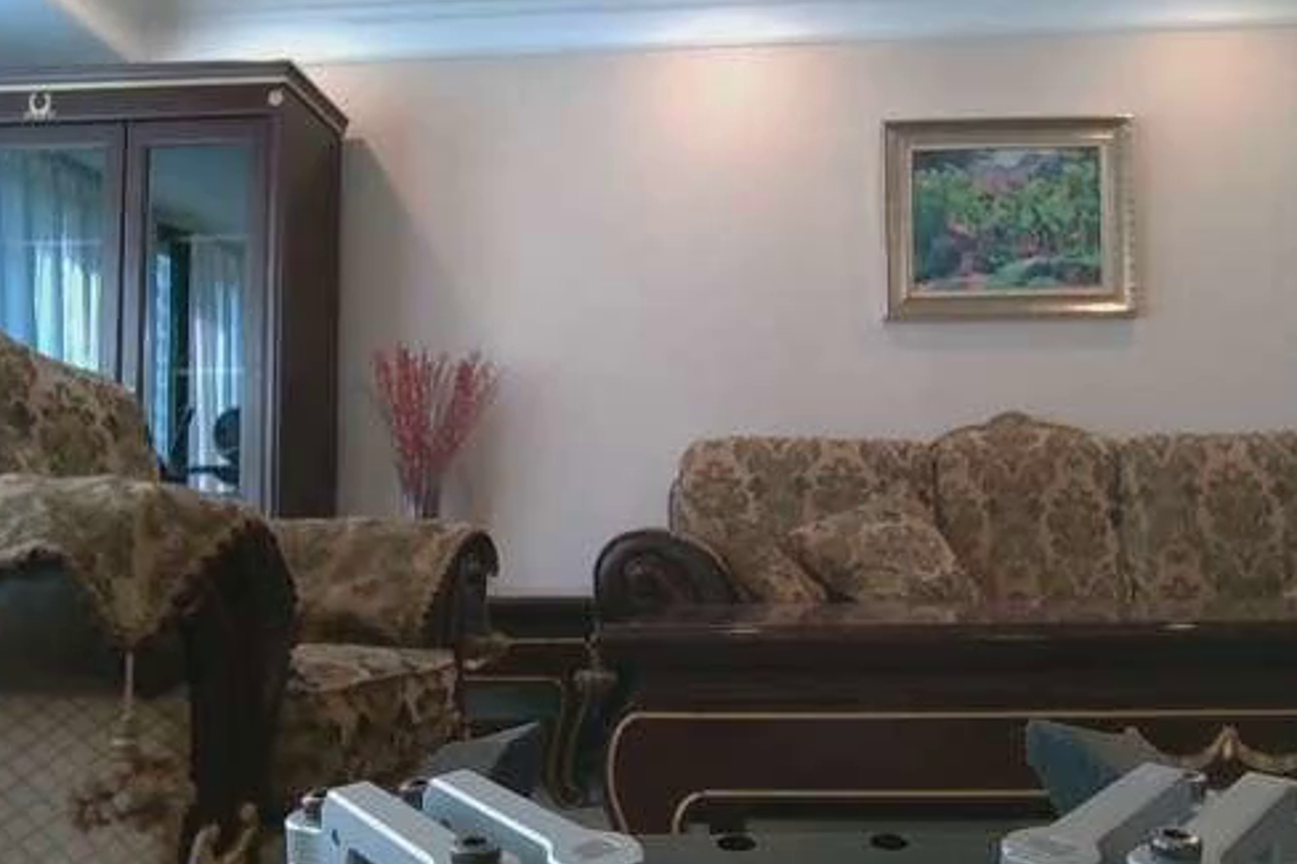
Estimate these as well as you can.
Q1. Does the framed painting stretch wider than 30 cm?
A1. Yes

